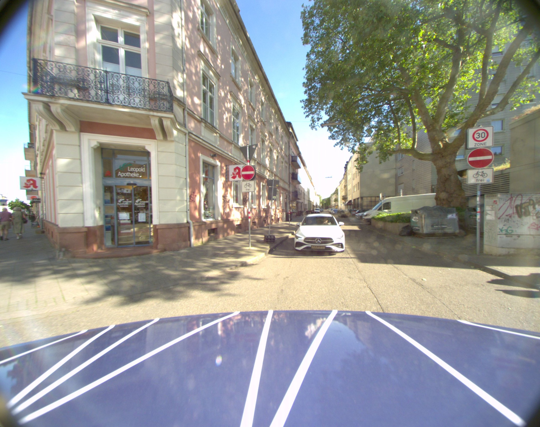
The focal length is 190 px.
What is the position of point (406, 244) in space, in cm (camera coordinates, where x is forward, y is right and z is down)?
(987, 703, 149)

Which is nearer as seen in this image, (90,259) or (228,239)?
(90,259)

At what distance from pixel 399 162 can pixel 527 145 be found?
22.4 m

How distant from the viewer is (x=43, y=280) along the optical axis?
14.6 feet

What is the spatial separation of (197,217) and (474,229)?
44.1 ft

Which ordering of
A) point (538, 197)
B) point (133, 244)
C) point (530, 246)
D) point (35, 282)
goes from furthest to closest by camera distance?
point (538, 197) > point (133, 244) > point (530, 246) > point (35, 282)

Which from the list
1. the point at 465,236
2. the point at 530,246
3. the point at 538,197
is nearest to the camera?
the point at 530,246

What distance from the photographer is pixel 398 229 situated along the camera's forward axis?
11.4 m

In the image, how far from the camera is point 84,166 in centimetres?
563

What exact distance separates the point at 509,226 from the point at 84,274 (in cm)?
1155

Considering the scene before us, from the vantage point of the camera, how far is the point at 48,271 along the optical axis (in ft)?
16.3

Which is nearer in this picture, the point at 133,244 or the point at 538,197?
the point at 133,244

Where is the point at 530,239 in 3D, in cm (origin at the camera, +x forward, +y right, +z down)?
(526, 720, 65)

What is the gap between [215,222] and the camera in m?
9.17

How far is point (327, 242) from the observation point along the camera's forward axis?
21.5 ft

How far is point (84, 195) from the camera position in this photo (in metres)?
5.66

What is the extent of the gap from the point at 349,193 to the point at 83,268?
55342mm

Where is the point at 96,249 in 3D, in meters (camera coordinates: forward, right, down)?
(6.13, -5.63, 1.09)

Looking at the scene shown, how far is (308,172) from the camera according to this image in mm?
53286

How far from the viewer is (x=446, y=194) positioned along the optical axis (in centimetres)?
1293

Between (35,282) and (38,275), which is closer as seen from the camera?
(35,282)

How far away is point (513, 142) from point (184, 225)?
21683 mm

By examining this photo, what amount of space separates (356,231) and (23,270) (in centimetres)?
1746
